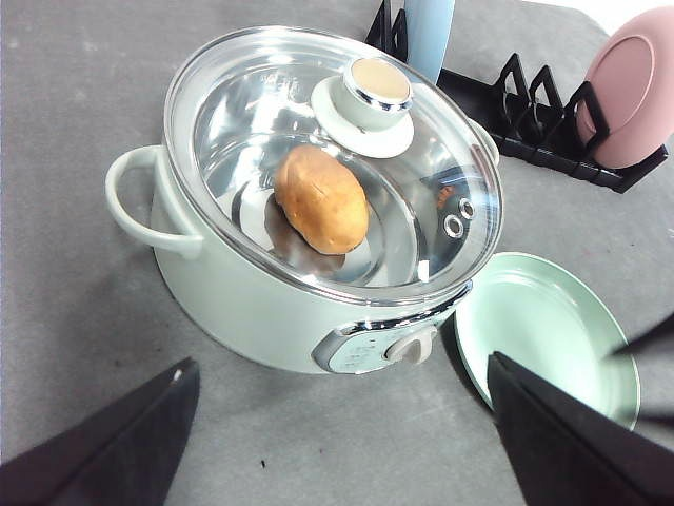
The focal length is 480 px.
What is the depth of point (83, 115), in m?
0.44
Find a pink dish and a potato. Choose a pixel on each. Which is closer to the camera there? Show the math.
Pink dish: at (627, 89), depth: about 59.9 cm
Potato: at (321, 199), depth: about 35.4 cm
Depths: 35.4 < 59.9
Closer: potato
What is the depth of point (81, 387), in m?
0.32
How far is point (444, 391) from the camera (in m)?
0.42
